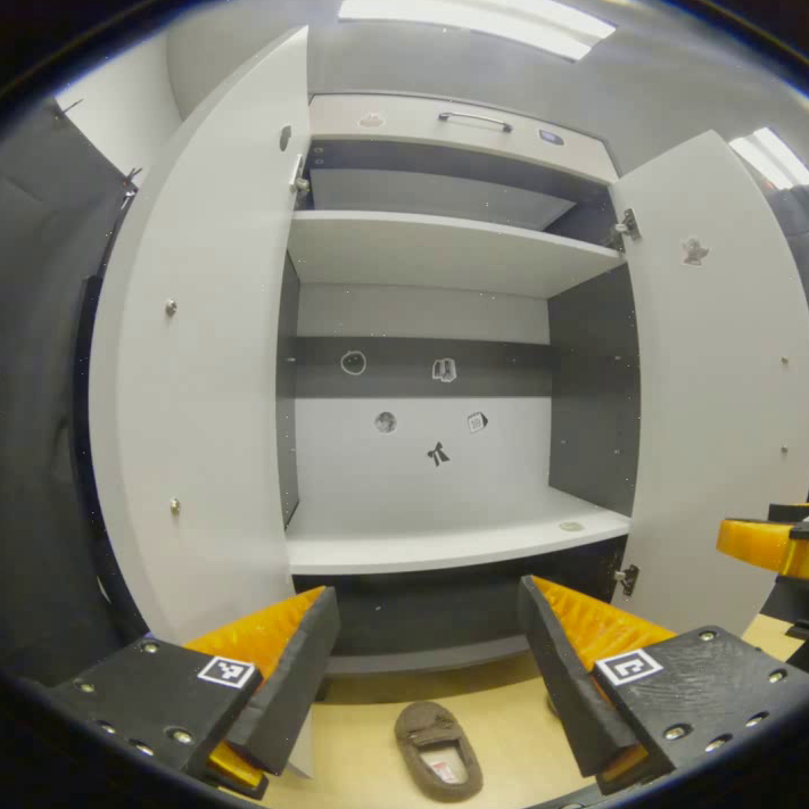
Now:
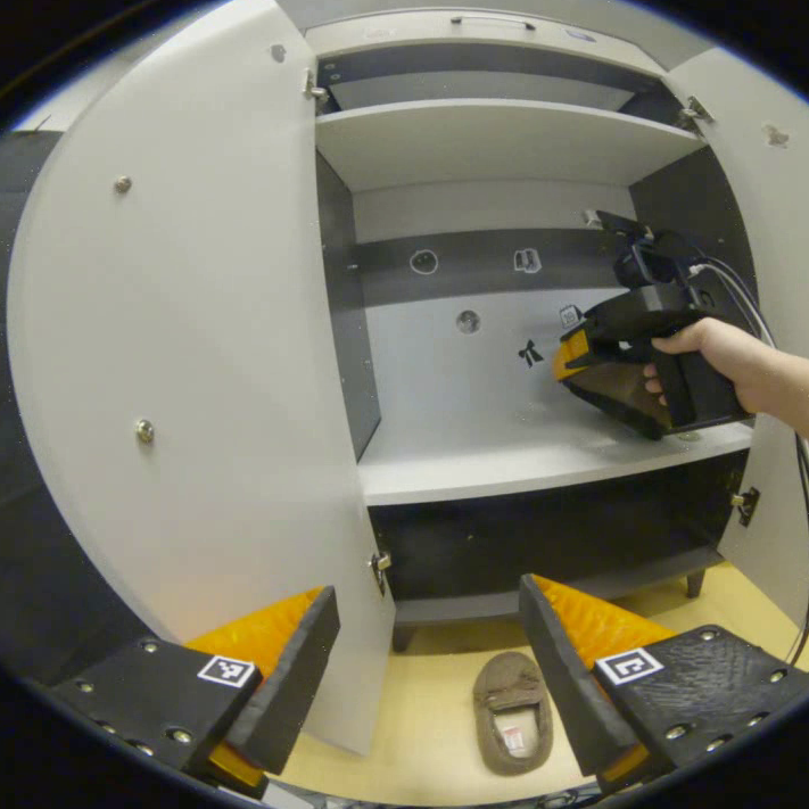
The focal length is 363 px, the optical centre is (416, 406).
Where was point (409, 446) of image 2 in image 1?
[325, 528]
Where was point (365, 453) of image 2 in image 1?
[289, 530]
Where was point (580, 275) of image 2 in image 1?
[490, 386]
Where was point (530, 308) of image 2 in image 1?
[442, 414]
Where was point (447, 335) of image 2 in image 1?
[366, 432]
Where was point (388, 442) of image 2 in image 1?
[307, 523]
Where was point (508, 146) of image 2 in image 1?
[447, 264]
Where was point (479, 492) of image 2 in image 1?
[388, 569]
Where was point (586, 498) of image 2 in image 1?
[483, 578]
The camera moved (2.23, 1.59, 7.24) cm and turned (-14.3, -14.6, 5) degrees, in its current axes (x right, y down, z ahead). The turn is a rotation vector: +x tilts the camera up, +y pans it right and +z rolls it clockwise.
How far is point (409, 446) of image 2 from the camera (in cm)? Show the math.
Match in image 1: (325, 528)
Lens distortion: too large to triangulate
Estimated depth ≈ 44.7 cm
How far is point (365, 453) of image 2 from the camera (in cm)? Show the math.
Match in image 1: (289, 530)
Lens distortion: too large to triangulate
Estimated depth ≈ 44.1 cm
